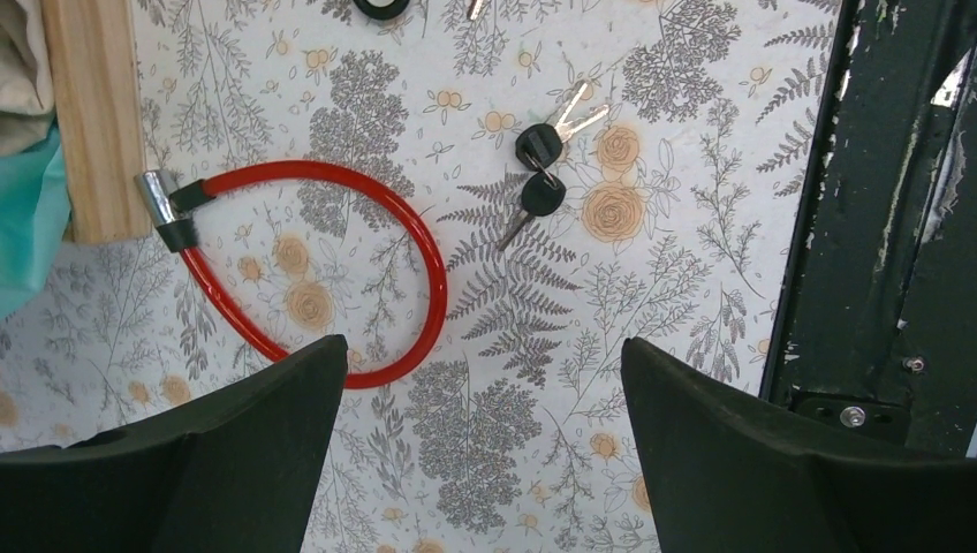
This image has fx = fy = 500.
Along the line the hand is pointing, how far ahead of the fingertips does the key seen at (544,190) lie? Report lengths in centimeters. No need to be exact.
About 17 centimeters.
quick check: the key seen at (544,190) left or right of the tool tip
Right.
